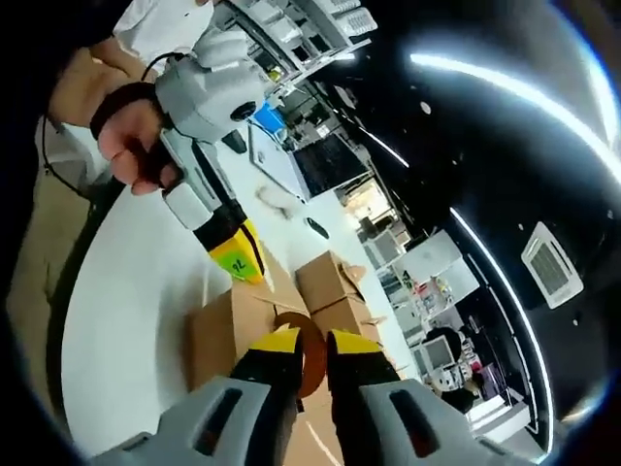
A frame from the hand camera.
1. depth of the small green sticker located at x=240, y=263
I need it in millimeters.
146 millimeters
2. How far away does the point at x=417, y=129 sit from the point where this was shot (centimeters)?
306.6 centimeters
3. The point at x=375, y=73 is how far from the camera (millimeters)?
2781 millimeters
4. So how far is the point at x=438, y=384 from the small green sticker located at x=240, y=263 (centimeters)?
275.1 centimeters
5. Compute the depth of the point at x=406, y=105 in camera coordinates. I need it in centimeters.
282.3 centimeters
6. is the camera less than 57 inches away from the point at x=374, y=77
no
